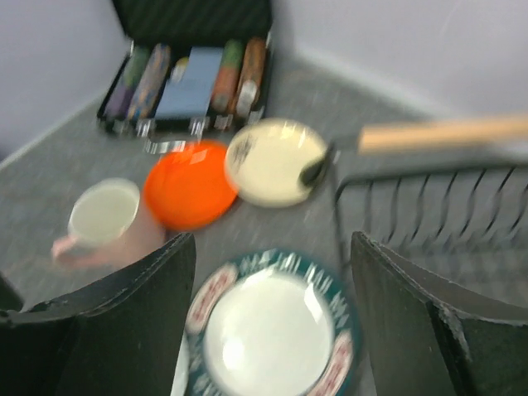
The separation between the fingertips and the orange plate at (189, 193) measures sixteen inches.
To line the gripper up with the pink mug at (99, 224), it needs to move nine inches left.
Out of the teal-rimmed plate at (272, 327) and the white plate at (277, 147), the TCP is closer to the teal-rimmed plate.
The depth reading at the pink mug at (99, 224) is seventeen inches.
